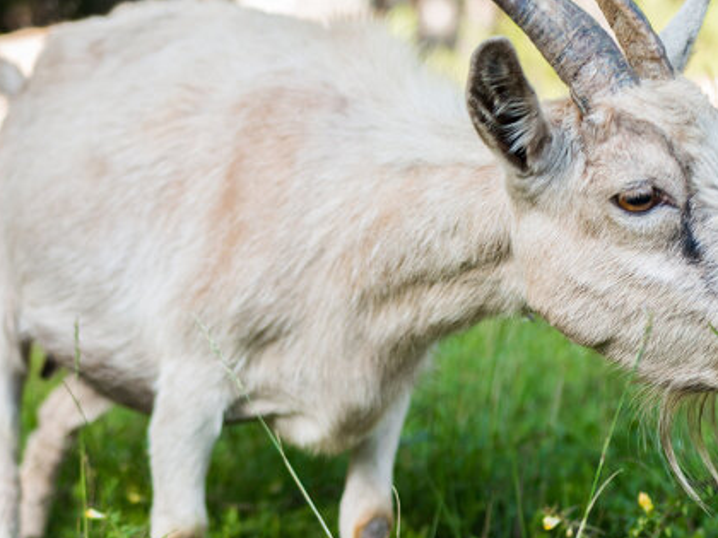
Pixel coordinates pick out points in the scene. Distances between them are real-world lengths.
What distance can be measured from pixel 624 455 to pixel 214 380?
1.63 metres

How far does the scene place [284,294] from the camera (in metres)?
3.09

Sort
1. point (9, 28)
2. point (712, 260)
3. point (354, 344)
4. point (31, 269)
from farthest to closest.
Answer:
point (9, 28)
point (31, 269)
point (354, 344)
point (712, 260)

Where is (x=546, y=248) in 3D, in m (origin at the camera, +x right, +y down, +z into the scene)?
(0.45, -0.05, 2.65)

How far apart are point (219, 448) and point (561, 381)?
135 centimetres

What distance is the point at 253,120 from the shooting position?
3.36m

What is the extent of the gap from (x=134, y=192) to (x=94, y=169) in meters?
0.19

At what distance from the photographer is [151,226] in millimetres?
3393

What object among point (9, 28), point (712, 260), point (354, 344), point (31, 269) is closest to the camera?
point (712, 260)

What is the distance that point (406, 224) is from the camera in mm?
2942

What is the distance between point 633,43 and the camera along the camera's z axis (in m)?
2.79

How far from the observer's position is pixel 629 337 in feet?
8.59

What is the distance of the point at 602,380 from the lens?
447cm

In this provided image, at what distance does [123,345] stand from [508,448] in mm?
1441

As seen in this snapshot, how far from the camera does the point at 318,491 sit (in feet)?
13.2

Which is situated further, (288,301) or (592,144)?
(288,301)

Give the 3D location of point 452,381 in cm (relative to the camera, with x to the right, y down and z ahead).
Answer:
(39, 47, 457)

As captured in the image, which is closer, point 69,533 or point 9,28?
point 69,533

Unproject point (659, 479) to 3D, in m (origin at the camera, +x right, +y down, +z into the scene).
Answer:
(0.99, 0.69, 3.64)

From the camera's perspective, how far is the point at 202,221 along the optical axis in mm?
3278

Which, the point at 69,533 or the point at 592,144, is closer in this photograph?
the point at 592,144

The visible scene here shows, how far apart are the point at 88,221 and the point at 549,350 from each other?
226 centimetres

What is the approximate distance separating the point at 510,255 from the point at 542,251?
0.15 meters
